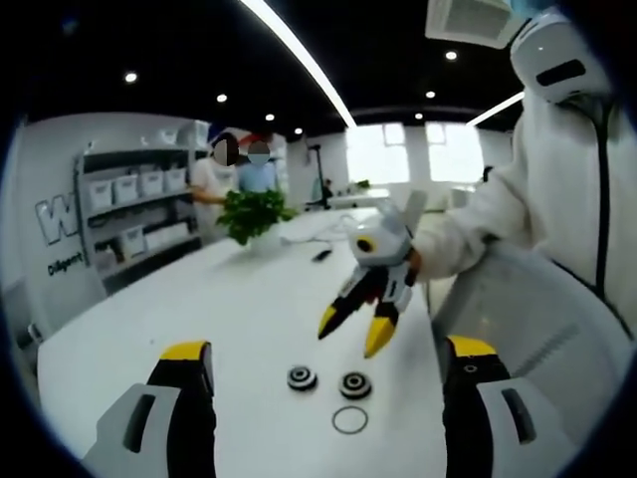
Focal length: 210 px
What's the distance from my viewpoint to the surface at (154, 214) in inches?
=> around 82.9 inches
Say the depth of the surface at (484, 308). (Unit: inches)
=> around 10.1 inches
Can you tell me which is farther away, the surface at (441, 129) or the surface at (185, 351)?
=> the surface at (441, 129)
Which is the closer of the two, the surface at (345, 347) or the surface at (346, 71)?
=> the surface at (345, 347)
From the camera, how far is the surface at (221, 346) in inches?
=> around 13.8 inches
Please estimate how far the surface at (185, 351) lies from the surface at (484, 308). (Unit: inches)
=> around 14.7 inches
